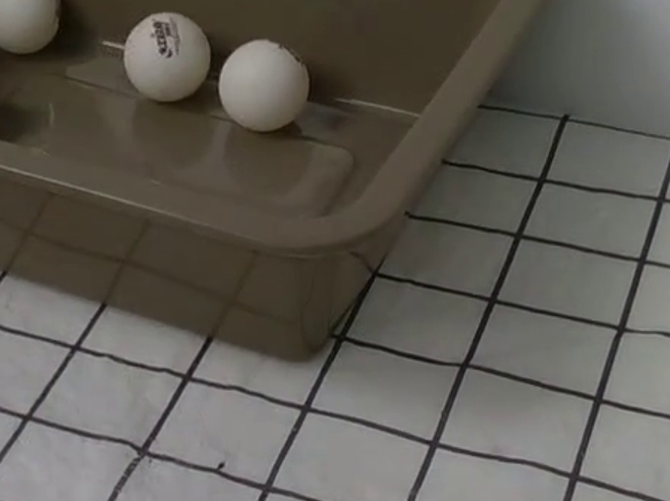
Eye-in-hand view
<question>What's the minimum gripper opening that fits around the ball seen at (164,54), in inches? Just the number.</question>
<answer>1.6</answer>
